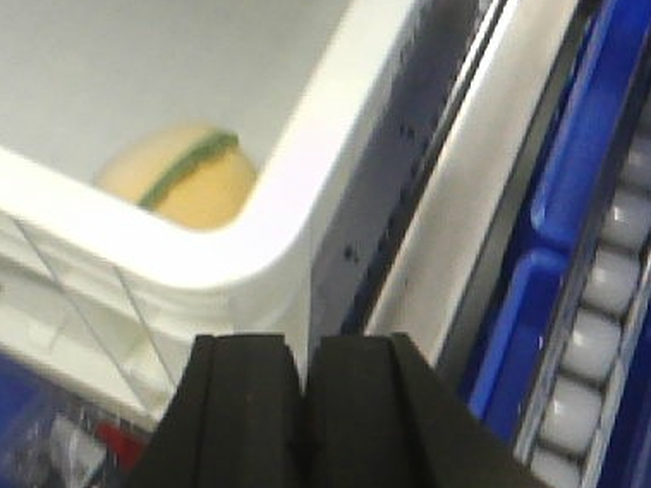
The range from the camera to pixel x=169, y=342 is 25.6 centimetres.
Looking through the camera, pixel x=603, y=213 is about 48.6 centimetres away.
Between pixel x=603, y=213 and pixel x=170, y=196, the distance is 25.0 centimetres.
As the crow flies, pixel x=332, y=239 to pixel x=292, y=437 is 18.9 centimetres.
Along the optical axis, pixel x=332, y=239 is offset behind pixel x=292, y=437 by 18.8 centimetres.
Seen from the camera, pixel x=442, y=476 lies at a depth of 8.3 centimetres.
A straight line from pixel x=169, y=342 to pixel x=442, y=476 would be 18.3 centimetres long.
